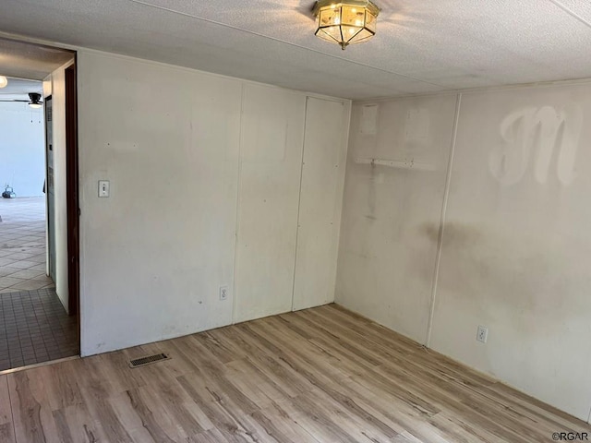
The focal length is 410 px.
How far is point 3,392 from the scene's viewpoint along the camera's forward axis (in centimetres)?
241

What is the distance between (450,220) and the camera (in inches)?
126

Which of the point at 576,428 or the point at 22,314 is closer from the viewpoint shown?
the point at 576,428

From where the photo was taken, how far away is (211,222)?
3326 mm

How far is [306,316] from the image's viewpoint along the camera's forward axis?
394cm

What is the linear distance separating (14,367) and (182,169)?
173 centimetres

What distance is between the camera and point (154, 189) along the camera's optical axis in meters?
3.00

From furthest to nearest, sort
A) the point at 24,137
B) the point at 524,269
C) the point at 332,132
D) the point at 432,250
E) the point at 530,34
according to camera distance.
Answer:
the point at 24,137 → the point at 332,132 → the point at 432,250 → the point at 524,269 → the point at 530,34

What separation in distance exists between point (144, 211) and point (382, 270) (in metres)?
2.12

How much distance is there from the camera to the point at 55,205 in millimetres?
3912

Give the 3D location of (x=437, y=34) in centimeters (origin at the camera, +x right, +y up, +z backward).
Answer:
(63, 83, -182)

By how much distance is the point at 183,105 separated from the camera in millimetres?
3021

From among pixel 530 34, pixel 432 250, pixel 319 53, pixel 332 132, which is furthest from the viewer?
pixel 332 132

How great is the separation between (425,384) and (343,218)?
1.81 meters

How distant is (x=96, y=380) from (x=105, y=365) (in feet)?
0.62

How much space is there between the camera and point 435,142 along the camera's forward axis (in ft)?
10.7

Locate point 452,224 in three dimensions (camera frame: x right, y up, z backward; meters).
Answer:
(1.23, -0.03, -3.18)

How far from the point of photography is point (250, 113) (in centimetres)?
338

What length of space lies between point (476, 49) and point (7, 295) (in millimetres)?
4421

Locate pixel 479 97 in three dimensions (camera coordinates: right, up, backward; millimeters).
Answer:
(1344, 906, -2973)

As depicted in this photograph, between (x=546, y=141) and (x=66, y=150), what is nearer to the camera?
(x=546, y=141)

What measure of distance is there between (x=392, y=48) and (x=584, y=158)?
141cm

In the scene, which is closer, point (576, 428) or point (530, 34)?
point (530, 34)
